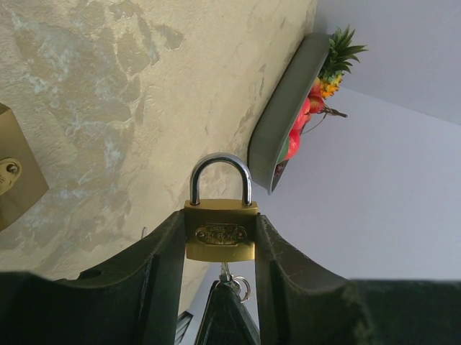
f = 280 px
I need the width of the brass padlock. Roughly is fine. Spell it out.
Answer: Thirty-six millimetres
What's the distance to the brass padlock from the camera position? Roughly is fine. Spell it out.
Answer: One hundred forty-one millimetres
